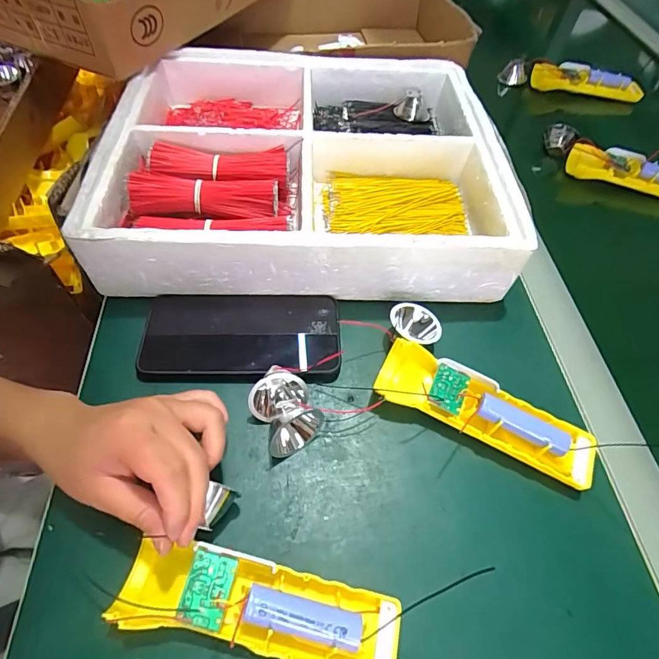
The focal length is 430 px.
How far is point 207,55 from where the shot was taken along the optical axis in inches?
18.88

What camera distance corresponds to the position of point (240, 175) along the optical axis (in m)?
0.40

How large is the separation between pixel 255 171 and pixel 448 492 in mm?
325

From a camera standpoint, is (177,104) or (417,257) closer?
(417,257)

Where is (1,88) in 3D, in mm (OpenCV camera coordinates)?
(-415, -306, 519)

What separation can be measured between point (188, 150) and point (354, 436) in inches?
12.30

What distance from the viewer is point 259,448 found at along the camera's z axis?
33.1 cm

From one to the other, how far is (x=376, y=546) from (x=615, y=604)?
15.2 centimetres

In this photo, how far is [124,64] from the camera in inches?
16.58

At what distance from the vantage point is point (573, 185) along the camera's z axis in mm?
545

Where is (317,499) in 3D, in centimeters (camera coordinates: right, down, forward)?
(-0.8, 11.9, 31.5)

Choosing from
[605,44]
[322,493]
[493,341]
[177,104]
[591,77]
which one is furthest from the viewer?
[605,44]

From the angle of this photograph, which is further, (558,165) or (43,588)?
(558,165)

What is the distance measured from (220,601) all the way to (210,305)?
0.730 feet

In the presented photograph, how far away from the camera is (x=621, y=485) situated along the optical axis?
32.5cm

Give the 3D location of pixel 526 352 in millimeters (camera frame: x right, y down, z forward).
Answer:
(178, 19, 396)

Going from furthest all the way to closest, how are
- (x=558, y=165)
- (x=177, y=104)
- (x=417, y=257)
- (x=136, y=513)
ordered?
(x=558, y=165) → (x=177, y=104) → (x=417, y=257) → (x=136, y=513)

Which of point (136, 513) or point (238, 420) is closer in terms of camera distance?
point (136, 513)

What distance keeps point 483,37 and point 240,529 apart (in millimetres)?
2060

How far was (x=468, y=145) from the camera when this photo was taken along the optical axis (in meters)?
0.43

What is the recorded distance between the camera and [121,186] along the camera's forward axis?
0.37 meters

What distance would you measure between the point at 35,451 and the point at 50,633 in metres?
0.10

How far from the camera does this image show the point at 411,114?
0.50 meters
